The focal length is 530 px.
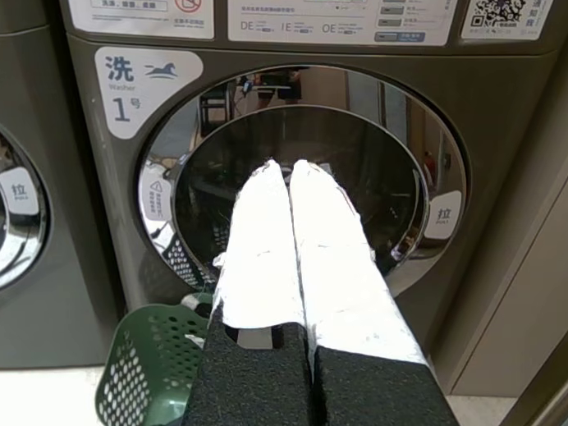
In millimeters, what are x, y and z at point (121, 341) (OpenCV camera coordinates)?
(-313, 245, 1006)

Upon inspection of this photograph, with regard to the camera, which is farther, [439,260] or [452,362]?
[452,362]

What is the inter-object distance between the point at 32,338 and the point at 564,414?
3.383 ft

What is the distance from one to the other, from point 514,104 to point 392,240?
290mm

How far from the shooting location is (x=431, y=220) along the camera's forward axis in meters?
0.89

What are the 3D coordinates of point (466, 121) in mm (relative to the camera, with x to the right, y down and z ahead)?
(259, -131, 784)

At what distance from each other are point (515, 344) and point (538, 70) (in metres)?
0.64

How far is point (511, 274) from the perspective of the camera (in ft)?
3.29

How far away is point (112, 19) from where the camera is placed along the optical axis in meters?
0.66

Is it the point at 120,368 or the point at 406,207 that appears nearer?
the point at 406,207

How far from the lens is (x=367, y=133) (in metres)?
0.78

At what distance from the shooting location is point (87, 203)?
36.93 inches

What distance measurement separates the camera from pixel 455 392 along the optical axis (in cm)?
128.0

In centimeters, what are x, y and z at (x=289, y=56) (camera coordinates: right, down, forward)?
(0.5, -20.4, 69.2)

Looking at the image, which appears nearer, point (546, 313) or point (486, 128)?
point (486, 128)

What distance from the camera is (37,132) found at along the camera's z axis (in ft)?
2.62

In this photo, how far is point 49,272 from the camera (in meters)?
1.01

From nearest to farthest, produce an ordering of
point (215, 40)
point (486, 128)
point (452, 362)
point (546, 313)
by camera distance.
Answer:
point (215, 40) < point (486, 128) < point (546, 313) < point (452, 362)

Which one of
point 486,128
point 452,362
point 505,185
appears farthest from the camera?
point 452,362

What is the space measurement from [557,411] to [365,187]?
0.39 m

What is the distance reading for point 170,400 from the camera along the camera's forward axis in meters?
1.21

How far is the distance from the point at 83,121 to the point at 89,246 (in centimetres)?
27.0

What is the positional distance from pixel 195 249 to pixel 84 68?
363mm
